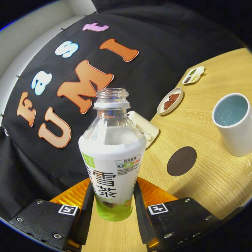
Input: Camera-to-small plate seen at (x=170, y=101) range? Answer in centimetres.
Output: 55.9 cm
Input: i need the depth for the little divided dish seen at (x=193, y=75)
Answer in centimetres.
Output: 50.7 cm
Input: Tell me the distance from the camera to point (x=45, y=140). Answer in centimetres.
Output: 74.3 cm
